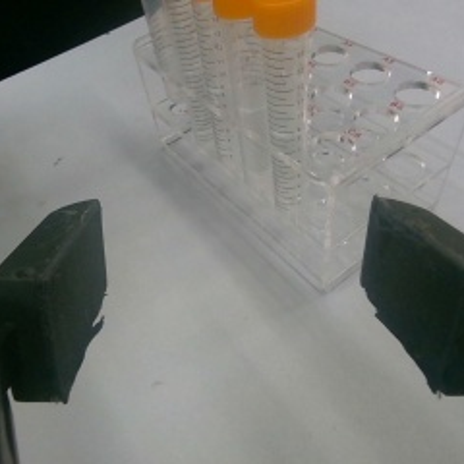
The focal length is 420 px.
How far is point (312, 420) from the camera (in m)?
0.166
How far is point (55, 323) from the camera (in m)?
0.073
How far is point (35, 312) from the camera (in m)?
0.071
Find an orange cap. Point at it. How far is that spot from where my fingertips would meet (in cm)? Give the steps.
Where the fingertips would meet: at (237, 256), depth ≈ 11.2 cm
Orange cap: at (275, 26), depth ≈ 13.3 cm
Ahead = object depth - fingertip depth = 13.3 - 11.2 = 2.1 cm
Right of the fingertips ≈ 1.4 cm
Down from the fingertips ≈ -7.2 cm
Total distance = √(ahead² + right² + down²) = √(2.1² + 1.4² + (-7.2)²) = 7.6 cm
